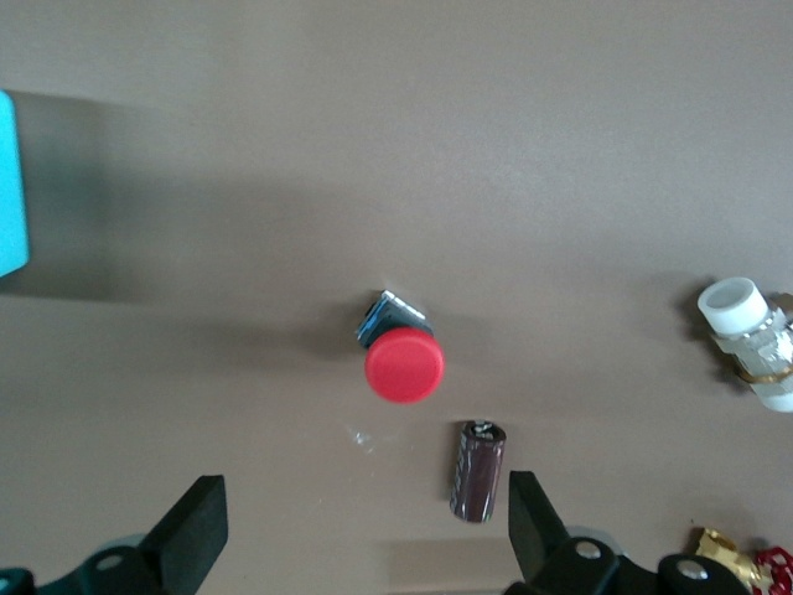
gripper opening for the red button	3.7 cm
